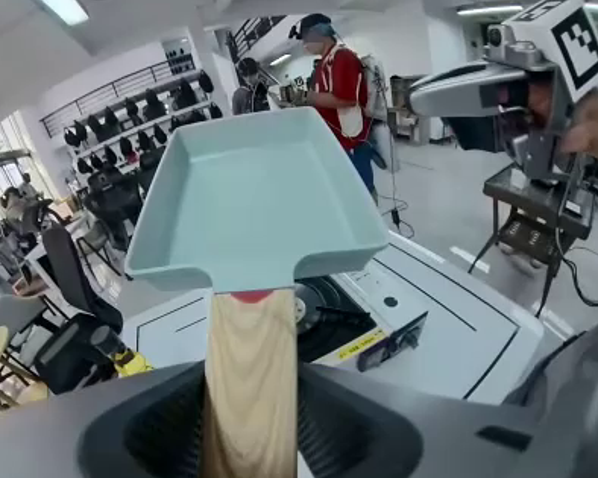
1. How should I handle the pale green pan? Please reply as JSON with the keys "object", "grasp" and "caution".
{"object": "pale green pan", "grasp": "hold it firmly by the wood-look handle and keep the pan level", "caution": "avoid touching the pan body if it may be hot"}
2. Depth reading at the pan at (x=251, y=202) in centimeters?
18.9
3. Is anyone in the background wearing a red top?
Yes, a person standing in the background has a red top on.
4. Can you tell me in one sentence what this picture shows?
A gripper holds a pale green square pan by its wood-look handle above a white table with a portable stove, while people stand in a busy workshop-like room behind.
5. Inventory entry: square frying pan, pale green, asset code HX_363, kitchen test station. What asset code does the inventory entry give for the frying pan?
HX_363
